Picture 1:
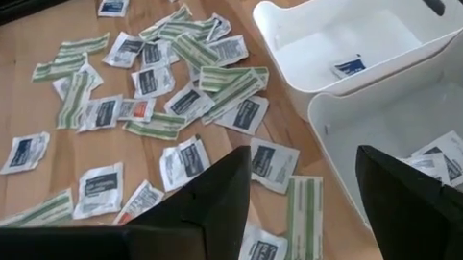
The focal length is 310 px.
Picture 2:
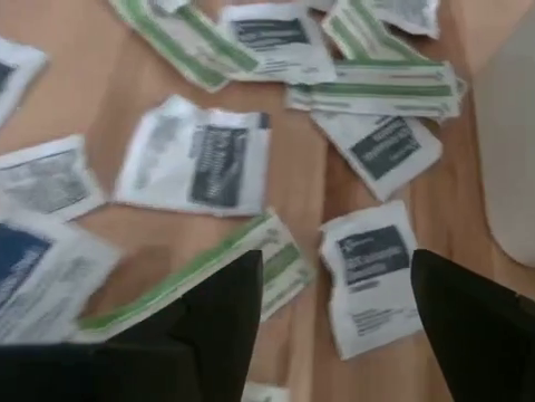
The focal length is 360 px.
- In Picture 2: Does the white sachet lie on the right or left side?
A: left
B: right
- B: right
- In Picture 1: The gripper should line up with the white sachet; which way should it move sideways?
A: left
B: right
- A: left
